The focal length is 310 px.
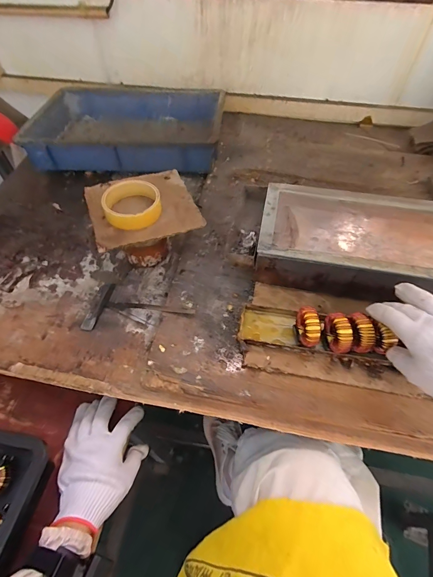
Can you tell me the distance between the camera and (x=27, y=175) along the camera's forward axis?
706mm

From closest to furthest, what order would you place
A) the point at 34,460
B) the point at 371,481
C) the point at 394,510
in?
the point at 34,460 < the point at 371,481 < the point at 394,510

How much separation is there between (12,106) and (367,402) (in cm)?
129.6

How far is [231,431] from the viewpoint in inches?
32.35

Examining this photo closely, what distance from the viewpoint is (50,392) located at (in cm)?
53.7

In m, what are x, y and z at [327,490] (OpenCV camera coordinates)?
(0.136, 0.248, 0.378)

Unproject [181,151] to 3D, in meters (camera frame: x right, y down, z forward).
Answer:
(-0.073, -0.288, 0.645)

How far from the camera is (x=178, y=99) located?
814 mm

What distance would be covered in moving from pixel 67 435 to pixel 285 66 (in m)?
0.952

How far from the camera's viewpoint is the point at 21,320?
509 millimetres

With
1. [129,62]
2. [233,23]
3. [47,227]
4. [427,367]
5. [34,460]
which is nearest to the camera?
[427,367]

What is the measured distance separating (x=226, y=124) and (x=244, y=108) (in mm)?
83

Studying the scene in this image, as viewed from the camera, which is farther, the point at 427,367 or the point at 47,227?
the point at 47,227

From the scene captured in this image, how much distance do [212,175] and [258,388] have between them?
47.9 centimetres

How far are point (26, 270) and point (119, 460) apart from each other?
1.219 feet

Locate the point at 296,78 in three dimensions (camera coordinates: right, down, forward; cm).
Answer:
(21.1, -55.0, 80.5)

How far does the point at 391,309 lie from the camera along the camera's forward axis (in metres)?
0.379

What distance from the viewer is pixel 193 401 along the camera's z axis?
1.375ft

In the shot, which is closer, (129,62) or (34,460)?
(34,460)

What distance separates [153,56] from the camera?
81.8 centimetres

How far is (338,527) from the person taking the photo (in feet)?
1.153

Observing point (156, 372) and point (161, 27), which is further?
point (161, 27)

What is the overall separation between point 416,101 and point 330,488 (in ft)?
3.030
